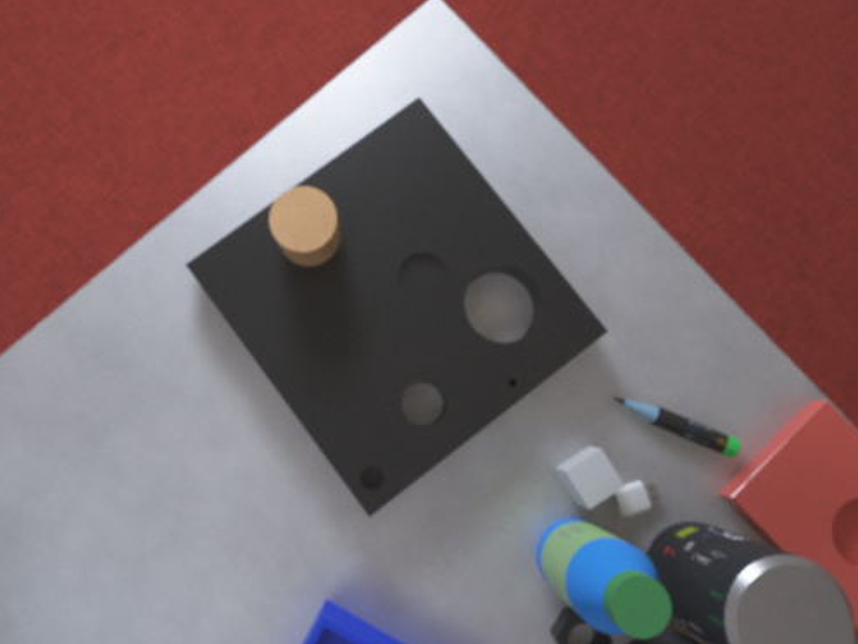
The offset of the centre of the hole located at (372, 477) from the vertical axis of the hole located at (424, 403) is 0.058 meters.
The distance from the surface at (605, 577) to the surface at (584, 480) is 0.092 meters.
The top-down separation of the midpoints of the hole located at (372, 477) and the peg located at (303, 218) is 0.164 meters.
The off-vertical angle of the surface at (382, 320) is 90 deg.
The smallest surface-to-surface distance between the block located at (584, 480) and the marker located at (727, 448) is 0.036 meters.
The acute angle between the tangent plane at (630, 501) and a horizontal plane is 1 deg.
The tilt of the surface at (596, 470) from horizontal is 0 deg.
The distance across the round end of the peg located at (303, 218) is 0.041 meters.
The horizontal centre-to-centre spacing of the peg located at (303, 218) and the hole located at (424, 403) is 0.135 meters.
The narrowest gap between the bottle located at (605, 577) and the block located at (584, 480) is 0.010 meters.
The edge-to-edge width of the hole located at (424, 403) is 0.029 meters.
